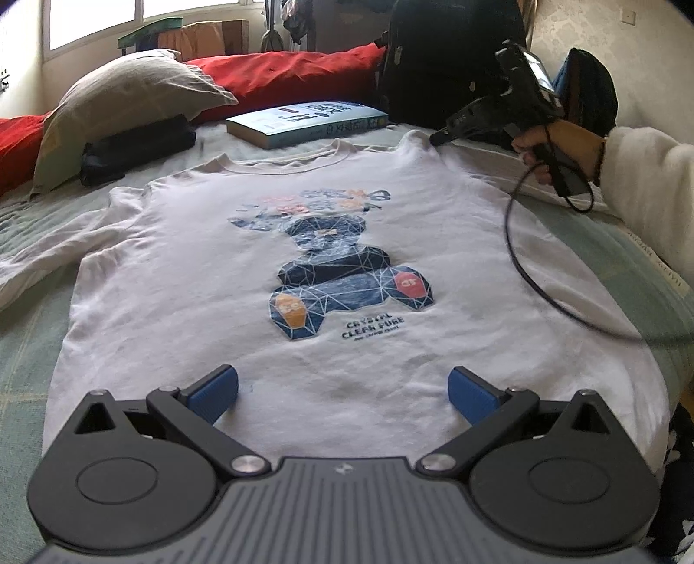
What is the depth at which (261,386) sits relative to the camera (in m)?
0.149

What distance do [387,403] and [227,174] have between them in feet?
1.058

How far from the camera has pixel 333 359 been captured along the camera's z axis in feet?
0.540

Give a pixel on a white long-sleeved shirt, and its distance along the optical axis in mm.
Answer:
(208, 269), 212 mm

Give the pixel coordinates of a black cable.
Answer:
(536, 287)

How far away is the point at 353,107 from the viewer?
57.8 cm

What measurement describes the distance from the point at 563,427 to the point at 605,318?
202 mm

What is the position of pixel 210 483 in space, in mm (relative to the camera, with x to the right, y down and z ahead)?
(-26, 37, 51)

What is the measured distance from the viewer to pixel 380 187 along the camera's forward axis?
1.044 feet

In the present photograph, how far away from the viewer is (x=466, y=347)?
0.173 meters

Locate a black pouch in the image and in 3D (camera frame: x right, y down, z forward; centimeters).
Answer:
(139, 147), at (-33.8, -24.0, 41.6)

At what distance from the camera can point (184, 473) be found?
0.171 ft

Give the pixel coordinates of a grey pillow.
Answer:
(126, 103)

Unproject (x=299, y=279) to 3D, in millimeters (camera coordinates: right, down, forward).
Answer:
(-29, -8, 210)

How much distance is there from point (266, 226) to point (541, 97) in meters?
0.294

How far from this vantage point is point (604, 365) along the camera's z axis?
0.545 feet

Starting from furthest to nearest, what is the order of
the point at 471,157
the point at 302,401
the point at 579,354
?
the point at 471,157
the point at 579,354
the point at 302,401

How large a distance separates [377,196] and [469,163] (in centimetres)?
15.7

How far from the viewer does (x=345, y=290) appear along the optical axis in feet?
0.672

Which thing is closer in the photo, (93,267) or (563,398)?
(563,398)

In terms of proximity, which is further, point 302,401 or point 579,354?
point 579,354
